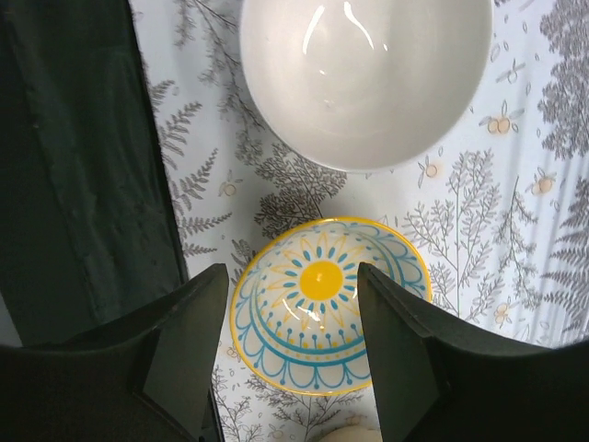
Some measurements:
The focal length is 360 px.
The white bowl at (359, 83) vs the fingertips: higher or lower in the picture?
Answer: In the picture, the white bowl at (359, 83) appears higher than the fingertips.
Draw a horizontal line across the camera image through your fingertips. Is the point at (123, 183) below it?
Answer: No.
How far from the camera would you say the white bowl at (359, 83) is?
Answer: Looks like 20.7 centimetres.
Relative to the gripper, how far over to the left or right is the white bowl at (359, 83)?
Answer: Best guess: 3.8 centimetres right.
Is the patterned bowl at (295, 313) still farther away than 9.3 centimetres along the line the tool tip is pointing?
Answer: no
